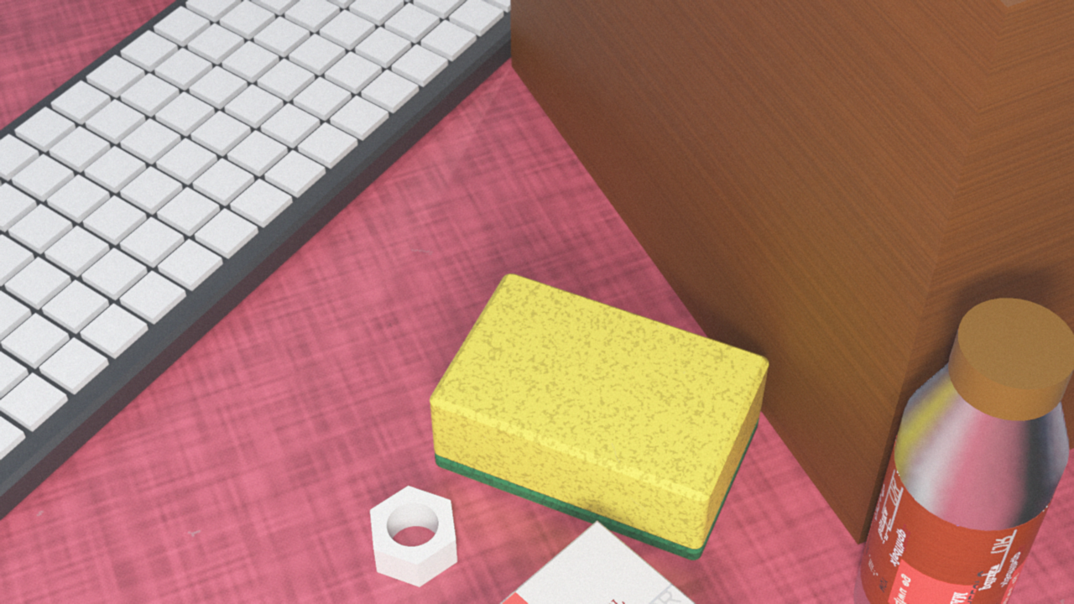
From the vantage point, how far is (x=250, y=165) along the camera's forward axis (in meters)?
0.613

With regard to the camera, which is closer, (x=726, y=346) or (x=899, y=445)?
(x=899, y=445)

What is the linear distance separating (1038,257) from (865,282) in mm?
47

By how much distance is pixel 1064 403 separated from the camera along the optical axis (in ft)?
1.701

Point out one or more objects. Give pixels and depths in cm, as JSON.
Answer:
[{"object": "sponge", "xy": [599, 413], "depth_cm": 51.1}, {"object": "bottle", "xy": [973, 463], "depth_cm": 42.2}]

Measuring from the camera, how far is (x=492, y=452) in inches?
20.52

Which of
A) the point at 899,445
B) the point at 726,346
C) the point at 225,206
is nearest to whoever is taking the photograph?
the point at 899,445

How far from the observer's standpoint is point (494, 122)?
2.142 ft

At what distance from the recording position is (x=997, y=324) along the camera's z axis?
0.414m

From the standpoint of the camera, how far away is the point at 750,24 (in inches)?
18.46

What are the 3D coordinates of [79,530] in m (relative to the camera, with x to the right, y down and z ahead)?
(-0.149, 0.074, 0.527)

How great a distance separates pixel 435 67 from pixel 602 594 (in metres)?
0.255

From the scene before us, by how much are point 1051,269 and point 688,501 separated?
0.127 metres

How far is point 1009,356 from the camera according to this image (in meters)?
0.407

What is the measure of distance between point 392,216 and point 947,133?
10.76 inches

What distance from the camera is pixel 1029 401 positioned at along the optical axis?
404 millimetres

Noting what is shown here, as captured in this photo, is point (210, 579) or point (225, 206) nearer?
point (210, 579)

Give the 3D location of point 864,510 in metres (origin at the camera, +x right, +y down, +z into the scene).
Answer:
(0.103, 0.066, 0.510)
